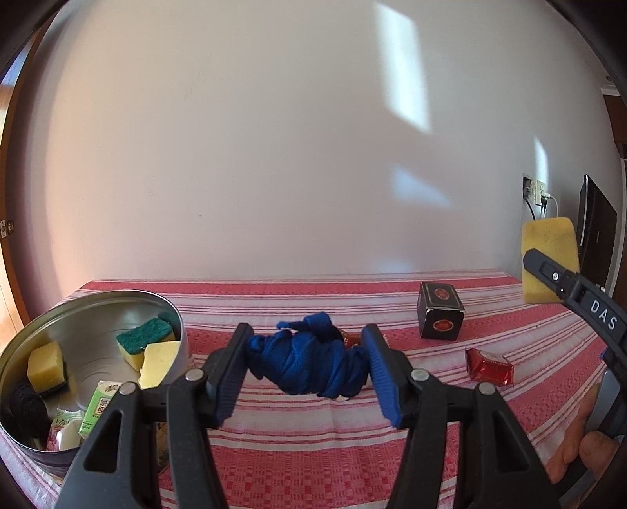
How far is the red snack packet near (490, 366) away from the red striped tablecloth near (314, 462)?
19.4 centimeters
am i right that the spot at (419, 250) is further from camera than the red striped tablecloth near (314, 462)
yes
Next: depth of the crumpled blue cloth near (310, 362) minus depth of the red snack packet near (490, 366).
-8.3 centimeters
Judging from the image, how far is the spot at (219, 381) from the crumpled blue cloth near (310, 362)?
3.9 centimeters
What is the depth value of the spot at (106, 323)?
24.4 centimeters
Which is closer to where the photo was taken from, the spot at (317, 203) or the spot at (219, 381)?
the spot at (219, 381)
